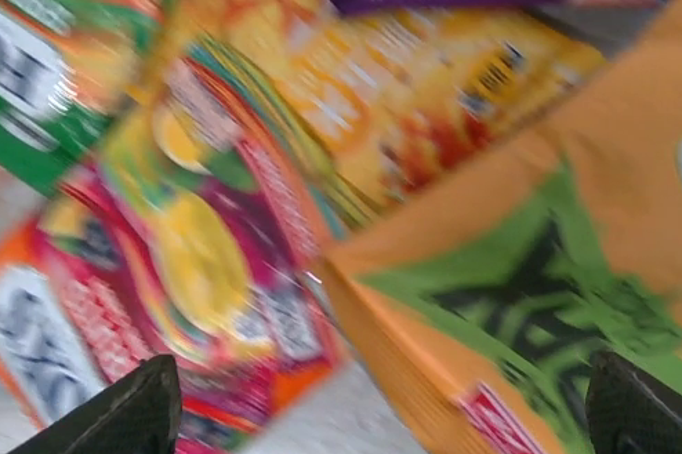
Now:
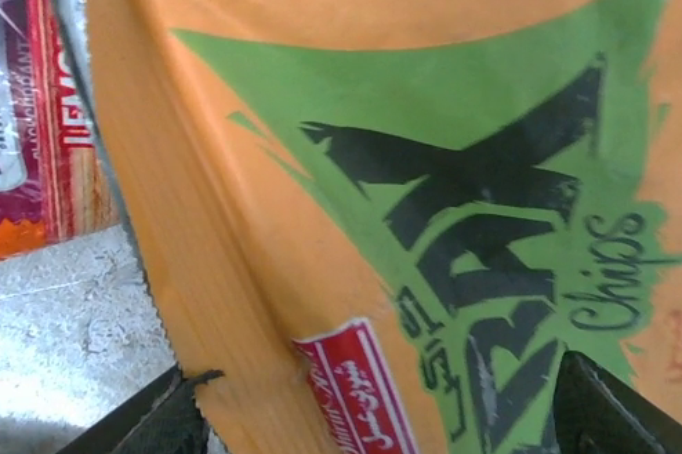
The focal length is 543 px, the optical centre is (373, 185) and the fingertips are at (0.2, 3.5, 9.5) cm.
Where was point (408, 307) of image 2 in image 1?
[508, 369]
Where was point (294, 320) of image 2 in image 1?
[450, 395]
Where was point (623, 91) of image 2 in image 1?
[572, 224]
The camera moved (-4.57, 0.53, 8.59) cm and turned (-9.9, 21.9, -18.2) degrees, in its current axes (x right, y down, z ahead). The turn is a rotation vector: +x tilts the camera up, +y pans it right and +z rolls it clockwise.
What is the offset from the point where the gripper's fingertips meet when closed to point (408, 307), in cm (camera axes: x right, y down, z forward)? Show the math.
Match in image 1: (508, 369)
Lens distortion: small
Without the rotation = (508, 369) rotated by (9.9, -21.9, 18.2) degrees = (252, 268)
Disparity in x = 252 − 408 = -156 px
Pixels from centre = 252 − 373 = -121 px
Depth = (focal length × move right − pixels from centre × move ahead) ÷ disparity = (543 × (-4.57) − (-121) × 8.59) ÷ (-156) = (-2481.51 − (-1039.39)) ÷ (-156) = -1442.12 ÷ (-156) = 9.2 cm
Right of the camera = (x − centre x) × depth ÷ focal length = (408 − 373) × 9.2 ÷ 543 = 0.6 cm
Down from the camera = (y − centre y) × depth ÷ focal length = (307 − 185) × 9.2 ÷ 543 = 2.1 cm
From the fingertips = (right, down, depth) − fingertips = (0.6, 2.1, 9.2) − (0.2, 3.5, 9.5) = (0.4, -1.4, -0.3) cm
Between the fingers? maybe
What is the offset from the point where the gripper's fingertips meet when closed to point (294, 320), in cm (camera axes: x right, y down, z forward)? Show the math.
Match in image 1: (450, 395)
Lens distortion: small
Without the rotation = (450, 395) rotated by (9.9, -21.9, 18.2) degrees = (189, 280)
Disparity in x = 189 − 294 = -105 px
Pixels from centre = 189 − 373 = -184 px
Depth = (focal length × move right − pixels from centre × move ahead) ÷ disparity = (543 × (-4.57) − (-184) × 8.59) ÷ (-105) = (-2481.51 − (-1580.56)) ÷ (-105) = -900.95 ÷ (-105) = 8.6 cm
Right of the camera = (x − centre x) × depth ÷ focal length = (294 − 373) × 8.6 ÷ 543 = -1.3 cm
Down from the camera = (y − centre y) × depth ÷ focal length = (320 − 185) × 8.6 ÷ 543 = 2.1 cm
From the fingertips = (right, down, depth) − fingertips = (-1.3, 2.1, 8.6) − (0.2, 3.5, 9.5) = (-1.5, -1.4, -0.9) cm
Between the fingers? maybe
